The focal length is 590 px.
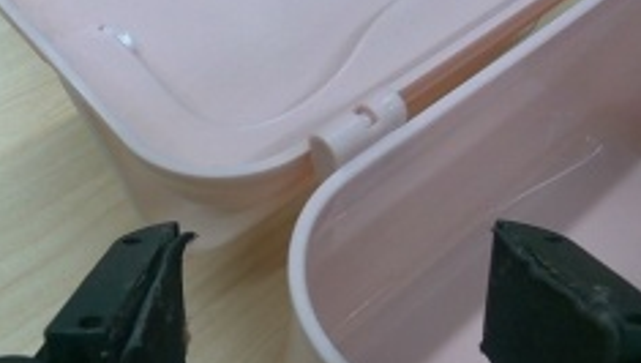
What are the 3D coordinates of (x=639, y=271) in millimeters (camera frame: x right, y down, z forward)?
(135, 38, 254)

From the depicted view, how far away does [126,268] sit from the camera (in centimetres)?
8.1

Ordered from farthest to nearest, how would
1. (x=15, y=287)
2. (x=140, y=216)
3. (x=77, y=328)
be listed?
1. (x=140, y=216)
2. (x=15, y=287)
3. (x=77, y=328)

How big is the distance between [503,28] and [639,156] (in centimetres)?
16.6

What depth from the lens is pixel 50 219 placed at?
0.24m

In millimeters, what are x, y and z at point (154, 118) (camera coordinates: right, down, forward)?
(-44, -16, 154)

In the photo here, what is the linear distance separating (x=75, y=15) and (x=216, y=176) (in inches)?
3.41

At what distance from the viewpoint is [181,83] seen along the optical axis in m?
0.17

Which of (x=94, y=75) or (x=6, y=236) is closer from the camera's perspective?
(x=94, y=75)

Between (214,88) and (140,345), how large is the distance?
10.5 centimetres

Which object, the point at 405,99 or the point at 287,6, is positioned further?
the point at 287,6

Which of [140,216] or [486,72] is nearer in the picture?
[486,72]

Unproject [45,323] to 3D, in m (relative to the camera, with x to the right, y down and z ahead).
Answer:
(-0.106, 0.054, 0.217)

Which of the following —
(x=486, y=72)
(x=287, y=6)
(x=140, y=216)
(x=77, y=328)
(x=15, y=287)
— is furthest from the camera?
(x=140, y=216)

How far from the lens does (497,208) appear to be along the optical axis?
0.26 meters

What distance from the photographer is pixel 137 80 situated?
0.529ft

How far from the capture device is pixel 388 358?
0.724ft

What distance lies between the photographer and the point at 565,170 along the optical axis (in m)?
0.28

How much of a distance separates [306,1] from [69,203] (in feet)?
0.44

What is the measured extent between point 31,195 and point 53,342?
0.20 metres

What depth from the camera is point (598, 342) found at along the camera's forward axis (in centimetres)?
7.4

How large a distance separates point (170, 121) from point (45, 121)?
0.14 meters

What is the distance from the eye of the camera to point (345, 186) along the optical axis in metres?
0.12
